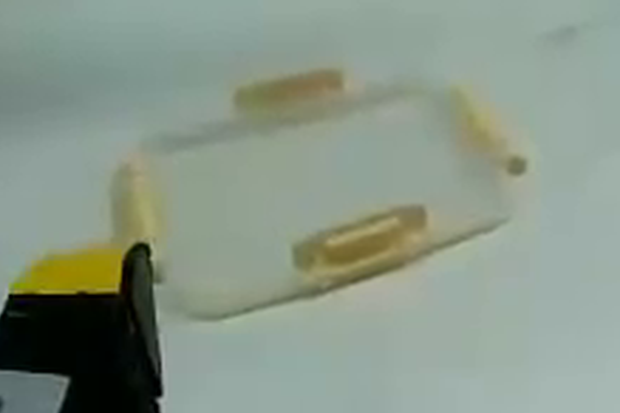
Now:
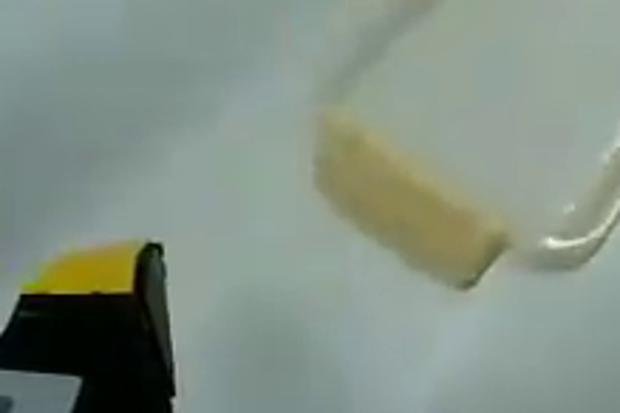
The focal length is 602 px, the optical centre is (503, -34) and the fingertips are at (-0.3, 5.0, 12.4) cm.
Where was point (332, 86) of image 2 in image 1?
[154, 144]
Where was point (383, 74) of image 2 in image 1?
[190, 158]
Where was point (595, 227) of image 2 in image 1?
[224, 308]
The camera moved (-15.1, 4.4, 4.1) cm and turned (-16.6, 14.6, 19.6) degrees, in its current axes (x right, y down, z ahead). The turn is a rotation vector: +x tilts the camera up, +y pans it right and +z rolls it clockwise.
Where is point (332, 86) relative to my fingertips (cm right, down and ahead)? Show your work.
Same point in image 1: (154, 144)
Lens distortion: too large to triangulate
Depth ≈ 20.0 cm
Right of the camera ≈ -5.9 cm
Down from the camera ≈ 4.1 cm
Offset = (right, down, depth) − fingertips = (-5.9, 4.1, 20.0) − (-0.3, 5.0, 12.4) = (-5.6, -0.9, 7.6) cm
Is that point where the fingertips would close? no
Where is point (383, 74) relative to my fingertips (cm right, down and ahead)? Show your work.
Same point in image 1: (190, 158)
Lens distortion: too large to triangulate
Depth ≈ 20.5 cm
Right of the camera ≈ -4.2 cm
Down from the camera ≈ 3.8 cm
Offset = (right, down, depth) − fingertips = (-4.2, 3.8, 20.5) − (-0.3, 5.0, 12.4) = (-3.9, -1.2, 8.1) cm
Is that point where the fingertips would close? no
